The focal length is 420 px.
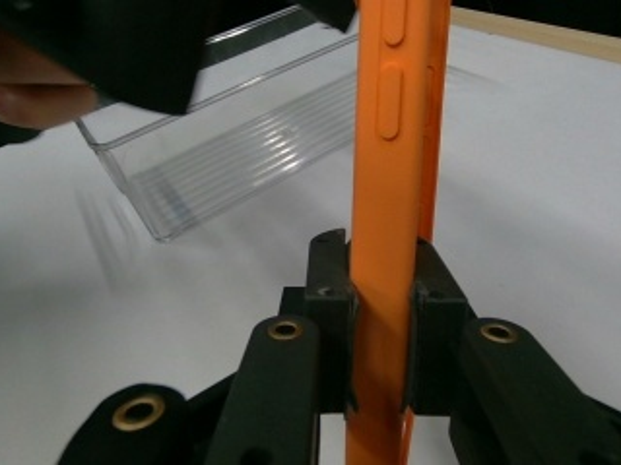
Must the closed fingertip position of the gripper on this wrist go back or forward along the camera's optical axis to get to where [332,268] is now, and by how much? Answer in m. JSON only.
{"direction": "back", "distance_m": 0.027}

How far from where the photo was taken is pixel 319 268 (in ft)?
0.28

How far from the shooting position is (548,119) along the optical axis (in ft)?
0.95

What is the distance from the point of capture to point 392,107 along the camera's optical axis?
0.07 m

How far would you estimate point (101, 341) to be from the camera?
22.5cm

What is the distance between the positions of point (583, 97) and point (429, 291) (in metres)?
0.31

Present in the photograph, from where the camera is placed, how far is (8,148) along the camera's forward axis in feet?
1.39

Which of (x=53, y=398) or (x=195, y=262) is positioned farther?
(x=195, y=262)

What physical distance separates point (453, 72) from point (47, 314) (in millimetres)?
355

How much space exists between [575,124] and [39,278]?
367mm

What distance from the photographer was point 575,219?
22.0 cm

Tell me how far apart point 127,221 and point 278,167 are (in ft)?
0.37

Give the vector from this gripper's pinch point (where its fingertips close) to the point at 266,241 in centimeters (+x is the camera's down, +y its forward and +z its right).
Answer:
(-0.1, 14.2, -3.9)

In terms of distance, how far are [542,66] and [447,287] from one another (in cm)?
35.1

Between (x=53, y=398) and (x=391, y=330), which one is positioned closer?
(x=391, y=330)

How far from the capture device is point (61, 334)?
0.23m

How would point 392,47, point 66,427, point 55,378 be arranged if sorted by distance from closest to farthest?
point 392,47
point 66,427
point 55,378

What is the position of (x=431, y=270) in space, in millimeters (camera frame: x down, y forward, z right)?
(8, 83, 24)

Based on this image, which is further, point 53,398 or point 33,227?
point 33,227

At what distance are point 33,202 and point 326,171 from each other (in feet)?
0.77

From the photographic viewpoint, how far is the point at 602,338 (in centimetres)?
17.1

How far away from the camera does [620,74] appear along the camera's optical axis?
12.35 inches

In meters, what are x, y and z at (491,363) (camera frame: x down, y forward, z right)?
(0.019, 0.059, 0.026)

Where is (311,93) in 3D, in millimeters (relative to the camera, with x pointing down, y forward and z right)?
(-126, 384, 1)

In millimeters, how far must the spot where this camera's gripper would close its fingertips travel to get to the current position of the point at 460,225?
141

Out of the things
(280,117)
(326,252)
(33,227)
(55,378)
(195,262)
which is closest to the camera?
(326,252)

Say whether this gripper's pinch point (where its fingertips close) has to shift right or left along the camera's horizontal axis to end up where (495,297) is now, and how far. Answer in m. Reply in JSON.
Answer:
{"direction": "right", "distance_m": 0.075}
